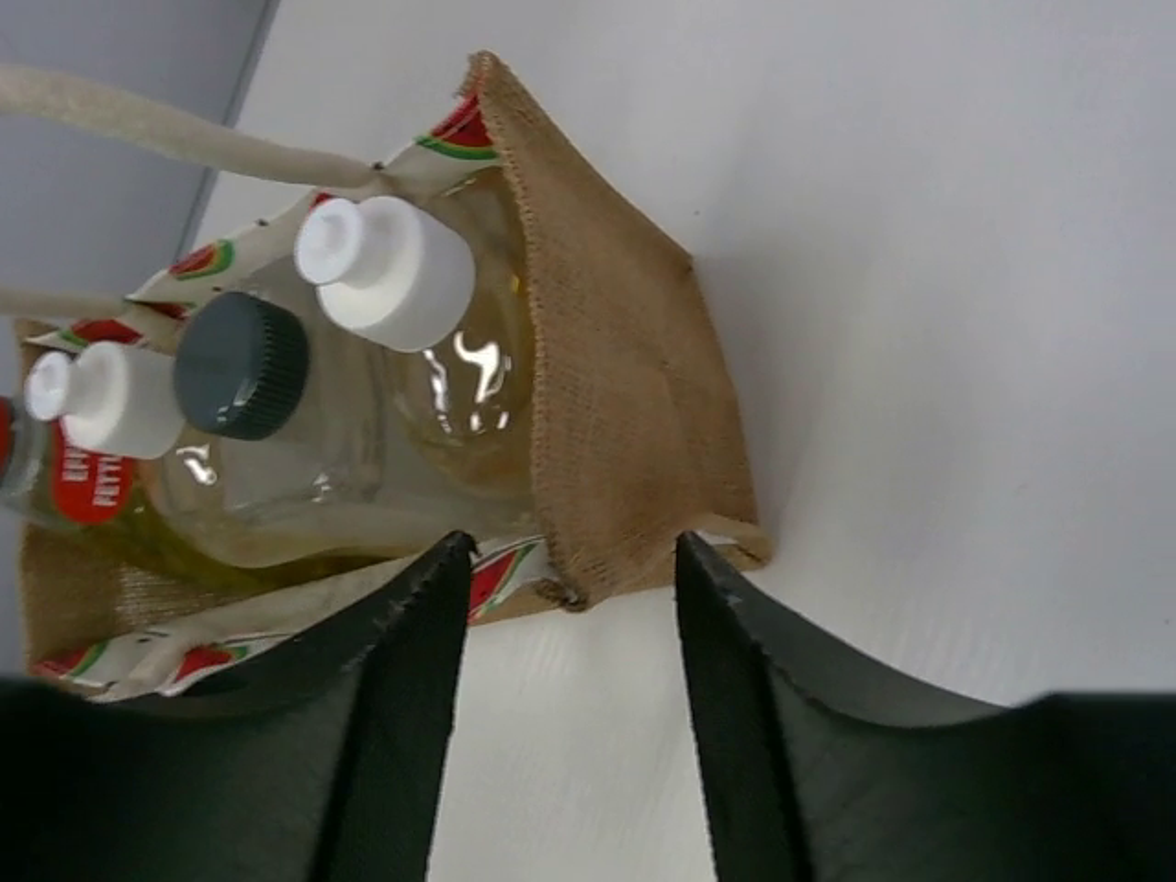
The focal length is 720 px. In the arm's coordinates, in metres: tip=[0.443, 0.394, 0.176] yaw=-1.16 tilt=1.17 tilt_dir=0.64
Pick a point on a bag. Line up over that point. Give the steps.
Bag: pixel (638, 454)
Where the gripper would land: (589, 548)
Gap right in the image: about -0.002 m
Gap up in the image: about 0.029 m
Image right, in the arm's axes = (cos(yaw), sin(yaw)) = (cos(-1.16), sin(-1.16)) = (0.399, -0.917)
Image up, in the arm's axes = (-sin(yaw), cos(yaw)) = (0.917, 0.399)
Move = gap right * image right + gap up * image up = -0.002 * (0.399, -0.917) + 0.029 * (0.917, 0.399) = (0.026, 0.013) m
New position = tip + move = (0.443, 0.394) + (0.026, 0.013) = (0.469, 0.407) m
Distance to move = sqrt(0.026^2 + 0.013^2) = 0.029 m
Lined up already (within 0.02 m)? 0.029 >= 0.02, so no
